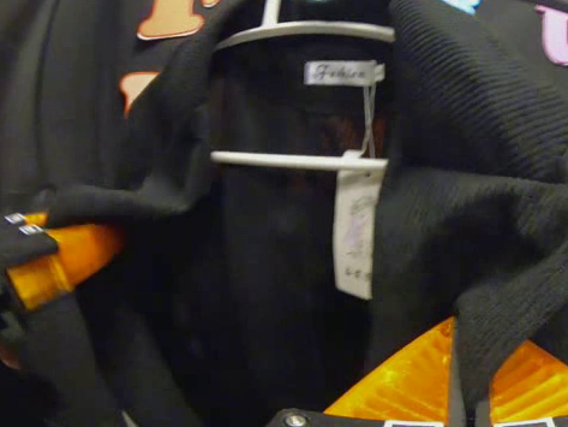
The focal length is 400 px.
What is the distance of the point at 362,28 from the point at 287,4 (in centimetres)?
7.4

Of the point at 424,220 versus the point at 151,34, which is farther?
the point at 151,34

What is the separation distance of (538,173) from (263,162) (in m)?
0.194

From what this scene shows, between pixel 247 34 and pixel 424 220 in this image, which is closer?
pixel 424 220

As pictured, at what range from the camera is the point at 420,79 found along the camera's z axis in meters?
0.145

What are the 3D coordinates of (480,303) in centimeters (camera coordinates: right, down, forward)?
(6.0, 3.6, 11.0)

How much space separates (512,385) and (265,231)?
216mm

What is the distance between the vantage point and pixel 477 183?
12.5cm

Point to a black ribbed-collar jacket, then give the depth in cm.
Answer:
(473,177), 12.9 cm

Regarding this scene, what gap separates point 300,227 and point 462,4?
1083mm

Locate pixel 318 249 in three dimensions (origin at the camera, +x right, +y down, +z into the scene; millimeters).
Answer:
(24, 29, 277)

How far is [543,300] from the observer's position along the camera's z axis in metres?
0.089

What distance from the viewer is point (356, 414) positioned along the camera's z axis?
0.295ft

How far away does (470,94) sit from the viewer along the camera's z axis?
124 mm

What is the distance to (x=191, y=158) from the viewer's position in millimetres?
284

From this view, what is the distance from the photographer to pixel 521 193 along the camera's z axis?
10.6 centimetres

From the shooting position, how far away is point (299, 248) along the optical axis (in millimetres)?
282
